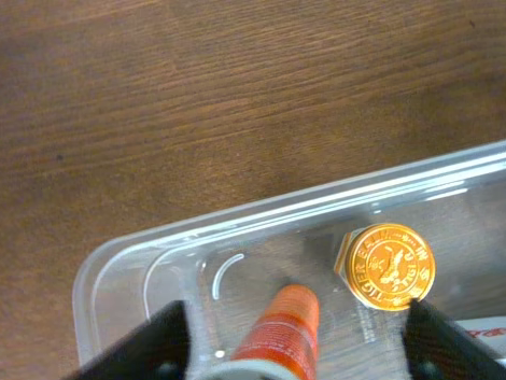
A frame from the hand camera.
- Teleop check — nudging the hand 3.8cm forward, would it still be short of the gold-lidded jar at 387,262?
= yes
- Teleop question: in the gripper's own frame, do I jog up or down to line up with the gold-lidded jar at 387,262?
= down
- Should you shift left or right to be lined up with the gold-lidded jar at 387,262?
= right
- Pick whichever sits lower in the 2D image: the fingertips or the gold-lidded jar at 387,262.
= the fingertips
